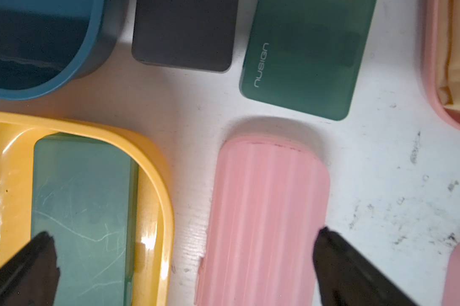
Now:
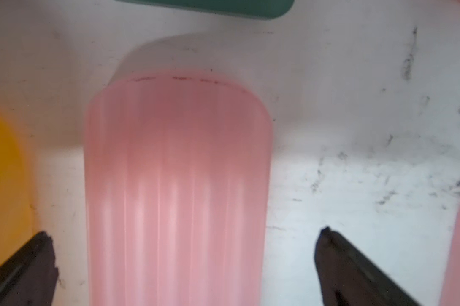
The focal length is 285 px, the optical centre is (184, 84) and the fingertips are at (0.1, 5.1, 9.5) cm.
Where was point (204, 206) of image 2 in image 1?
[283, 227]
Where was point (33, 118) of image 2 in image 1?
[176, 155]
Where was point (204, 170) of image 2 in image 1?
[285, 203]
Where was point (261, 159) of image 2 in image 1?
[320, 201]
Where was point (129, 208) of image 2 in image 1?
[235, 221]
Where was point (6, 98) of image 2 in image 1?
[162, 140]
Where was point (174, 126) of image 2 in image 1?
[271, 173]
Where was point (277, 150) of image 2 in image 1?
[329, 196]
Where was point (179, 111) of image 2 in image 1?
[275, 165]
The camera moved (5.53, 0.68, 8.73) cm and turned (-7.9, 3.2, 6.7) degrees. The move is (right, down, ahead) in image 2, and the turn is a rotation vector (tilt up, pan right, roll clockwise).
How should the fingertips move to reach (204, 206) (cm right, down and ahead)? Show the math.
Same point in image 1: (283, 227)
Lens distortion: small
Without the rotation = (283, 227) rotated by (7.9, -3.2, -6.7) degrees = (273, 168)
Disparity in x = 273 - 204 = 69 px
Pixels from centre = 273 - 184 = 89 px
Depth = (focal length * move right - pixels from centre * move ahead) / disparity = (285 * 5.53 - 89 * 8.73) / 69 = (1576.05 - 776.97) / 69 = 799.08 / 69 = 11.6 cm
Right of the camera ~ 0.8 cm
Down from the camera ~ 4.6 cm
From the fingertips = (right, down, depth) - fingertips = (0.8, 4.6, 11.6) - (0.1, 5.1, 9.5) = (0.7, -0.5, 2.1) cm
Between the fingers? no
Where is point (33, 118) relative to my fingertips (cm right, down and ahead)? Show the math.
Same point in image 1: (176, 155)
Lens distortion: small
Without the rotation = (176, 155) rotated by (7.9, -3.2, -6.7) degrees = (166, 116)
Disparity in x = 166 - 33 = 133 px
Pixels from centre = 166 - 184 = -18 px
Depth = (focal length * move right - pixels from centre * move ahead) / disparity = (285 * 5.53 - (-18) * 8.73) / 133 = (1576.05 - (-157.14)) / 133 = 1733.19 / 133 = 13.0 cm
Right of the camera = (x - centre x) * depth / focal length = (33 - 184) * 13.0 / 285 = -6.9 cm
Down from the camera = (y - centre y) * depth / focal length = (118 - 84) * 13.0 / 285 = 1.6 cm
From the fingertips = (right, down, depth) - fingertips = (-6.9, 1.6, 13.0) - (0.1, 5.1, 9.5) = (-7.0, -3.5, 3.5) cm
Between the fingers? no
